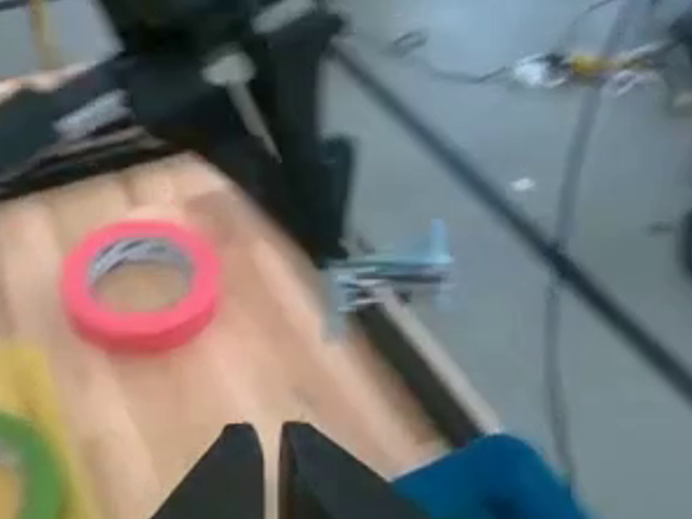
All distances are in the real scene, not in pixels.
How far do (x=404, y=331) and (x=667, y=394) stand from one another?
1332 millimetres

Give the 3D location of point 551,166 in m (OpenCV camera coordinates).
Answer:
(0.546, -0.249, 2.252)

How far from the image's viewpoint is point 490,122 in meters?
2.38

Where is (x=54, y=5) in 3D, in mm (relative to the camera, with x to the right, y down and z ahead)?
(-1029, -902, 2610)

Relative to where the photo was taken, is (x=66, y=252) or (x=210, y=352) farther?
(x=66, y=252)

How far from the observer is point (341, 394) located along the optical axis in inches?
20.88

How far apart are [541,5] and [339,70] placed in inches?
35.03

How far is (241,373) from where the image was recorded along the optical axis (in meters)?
0.53

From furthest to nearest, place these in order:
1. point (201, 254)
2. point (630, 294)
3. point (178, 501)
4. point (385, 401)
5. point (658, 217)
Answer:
point (658, 217)
point (630, 294)
point (201, 254)
point (385, 401)
point (178, 501)

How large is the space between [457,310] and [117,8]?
162.5 centimetres

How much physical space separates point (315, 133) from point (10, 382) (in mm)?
323

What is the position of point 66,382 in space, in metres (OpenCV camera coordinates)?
(-0.195, 0.086, 0.500)

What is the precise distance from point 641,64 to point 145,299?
2.48 m

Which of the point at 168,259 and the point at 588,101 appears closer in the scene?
the point at 168,259

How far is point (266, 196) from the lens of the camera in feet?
0.83

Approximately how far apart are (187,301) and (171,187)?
0.522 feet

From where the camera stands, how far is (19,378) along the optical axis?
46.8cm

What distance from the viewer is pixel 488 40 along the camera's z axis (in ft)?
8.97

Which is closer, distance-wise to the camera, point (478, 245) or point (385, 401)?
point (385, 401)

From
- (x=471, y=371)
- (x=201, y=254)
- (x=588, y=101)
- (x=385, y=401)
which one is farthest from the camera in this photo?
(x=588, y=101)

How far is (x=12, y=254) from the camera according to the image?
22.74 inches

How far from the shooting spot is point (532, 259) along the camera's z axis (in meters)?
1.97

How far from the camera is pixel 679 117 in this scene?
2.51m
